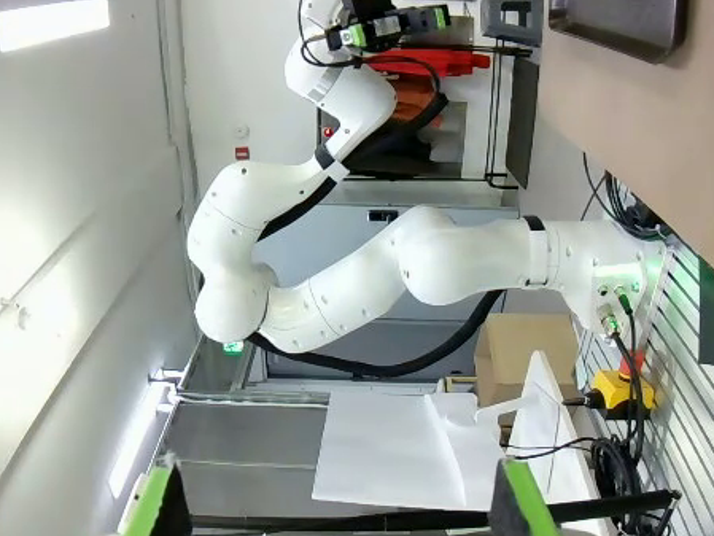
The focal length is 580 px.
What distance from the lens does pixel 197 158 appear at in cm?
424.0

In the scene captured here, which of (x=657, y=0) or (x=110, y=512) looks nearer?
(x=657, y=0)

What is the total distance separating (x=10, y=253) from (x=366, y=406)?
1658 millimetres

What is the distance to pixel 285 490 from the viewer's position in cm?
330.4

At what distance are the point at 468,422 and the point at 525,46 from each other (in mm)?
3396

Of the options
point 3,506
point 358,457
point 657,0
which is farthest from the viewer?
point 3,506

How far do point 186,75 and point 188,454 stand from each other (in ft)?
8.75

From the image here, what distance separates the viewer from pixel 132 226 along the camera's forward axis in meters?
3.27

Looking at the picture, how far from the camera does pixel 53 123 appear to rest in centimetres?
235.0

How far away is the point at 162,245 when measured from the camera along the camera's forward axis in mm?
3763

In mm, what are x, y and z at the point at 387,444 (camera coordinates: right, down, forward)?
(60, 340, 1078)

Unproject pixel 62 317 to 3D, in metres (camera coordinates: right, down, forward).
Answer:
(-1.353, 0.213, 2.417)

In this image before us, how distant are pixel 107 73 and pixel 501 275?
2.77 m

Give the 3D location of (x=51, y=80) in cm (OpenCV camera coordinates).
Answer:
(-138.2, -88.2, 229.8)

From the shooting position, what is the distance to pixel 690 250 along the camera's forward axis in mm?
704

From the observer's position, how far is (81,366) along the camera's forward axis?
104.07 inches

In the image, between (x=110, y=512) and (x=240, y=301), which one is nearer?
(x=240, y=301)

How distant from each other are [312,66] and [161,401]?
3362 millimetres

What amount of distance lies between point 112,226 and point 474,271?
2654 mm

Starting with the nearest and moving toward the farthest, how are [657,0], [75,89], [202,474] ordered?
[657,0], [75,89], [202,474]

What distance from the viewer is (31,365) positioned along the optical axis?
2.13 metres

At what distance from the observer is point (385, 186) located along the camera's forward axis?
4260 millimetres

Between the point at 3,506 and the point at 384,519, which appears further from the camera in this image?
the point at 3,506
